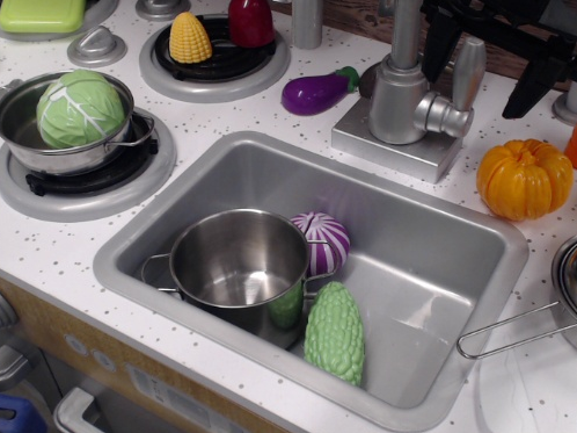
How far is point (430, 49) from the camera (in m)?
0.422
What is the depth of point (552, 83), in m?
0.405
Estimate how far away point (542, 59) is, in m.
0.398
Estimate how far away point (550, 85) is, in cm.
40.7
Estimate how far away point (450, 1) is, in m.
0.404
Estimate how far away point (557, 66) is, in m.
0.396
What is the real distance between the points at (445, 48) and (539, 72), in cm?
5.6
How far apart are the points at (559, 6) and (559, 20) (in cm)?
1.3
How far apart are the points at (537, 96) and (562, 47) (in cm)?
3.3
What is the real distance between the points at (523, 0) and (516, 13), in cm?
0.9
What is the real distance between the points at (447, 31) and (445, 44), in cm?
0.9
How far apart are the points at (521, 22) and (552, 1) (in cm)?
2.9
